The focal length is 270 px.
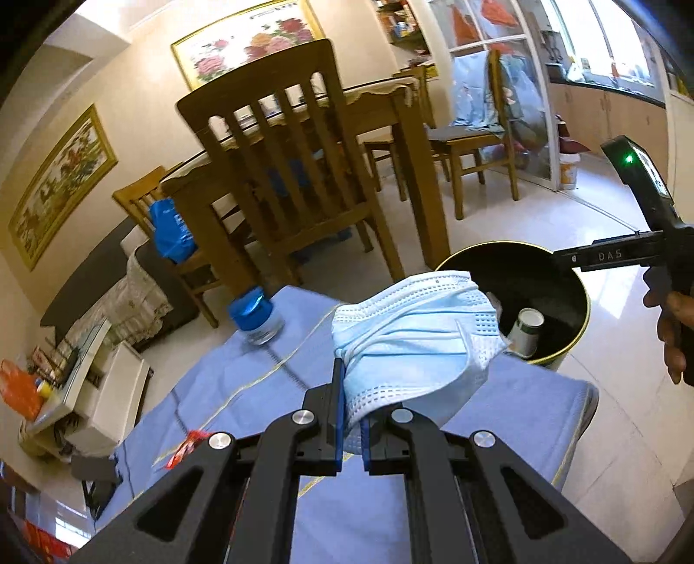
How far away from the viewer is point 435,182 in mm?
838

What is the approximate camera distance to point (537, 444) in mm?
147

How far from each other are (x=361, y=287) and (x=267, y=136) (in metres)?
0.754

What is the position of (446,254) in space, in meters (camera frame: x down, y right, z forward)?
(-0.187, 0.402, 1.032)

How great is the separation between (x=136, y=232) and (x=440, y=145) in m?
2.156

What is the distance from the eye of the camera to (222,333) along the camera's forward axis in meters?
1.277

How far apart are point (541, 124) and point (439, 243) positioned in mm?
1185

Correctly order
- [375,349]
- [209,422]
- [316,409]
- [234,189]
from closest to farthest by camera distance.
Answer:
[316,409] < [375,349] < [209,422] < [234,189]

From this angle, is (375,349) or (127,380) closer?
(375,349)

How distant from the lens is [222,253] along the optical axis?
765 mm

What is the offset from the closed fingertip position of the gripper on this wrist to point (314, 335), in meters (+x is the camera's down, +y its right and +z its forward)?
(0.012, -0.044, 0.208)

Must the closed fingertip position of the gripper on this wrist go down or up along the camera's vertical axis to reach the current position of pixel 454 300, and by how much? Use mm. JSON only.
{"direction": "up", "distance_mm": 34}

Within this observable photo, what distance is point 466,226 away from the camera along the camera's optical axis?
1243 millimetres

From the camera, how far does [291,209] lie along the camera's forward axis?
2.458ft

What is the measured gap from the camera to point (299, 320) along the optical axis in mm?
374

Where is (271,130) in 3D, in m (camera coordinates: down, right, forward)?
(-0.436, -0.200, 0.564)

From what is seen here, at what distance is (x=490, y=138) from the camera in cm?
103.3

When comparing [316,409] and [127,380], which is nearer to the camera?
[316,409]

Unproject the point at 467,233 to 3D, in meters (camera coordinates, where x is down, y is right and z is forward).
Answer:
(-0.327, 0.588, 1.199)

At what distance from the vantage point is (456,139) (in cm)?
104.2

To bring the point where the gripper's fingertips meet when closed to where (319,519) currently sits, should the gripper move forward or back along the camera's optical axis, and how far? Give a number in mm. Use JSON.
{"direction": "forward", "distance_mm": 31}

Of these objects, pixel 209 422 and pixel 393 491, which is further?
pixel 209 422

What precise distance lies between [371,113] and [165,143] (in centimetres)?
196.3

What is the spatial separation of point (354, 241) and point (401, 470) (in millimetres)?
1491

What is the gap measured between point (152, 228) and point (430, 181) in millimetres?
1261

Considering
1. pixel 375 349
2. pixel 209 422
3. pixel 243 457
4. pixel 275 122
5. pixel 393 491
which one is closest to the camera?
pixel 243 457

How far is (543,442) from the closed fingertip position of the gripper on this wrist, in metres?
0.173
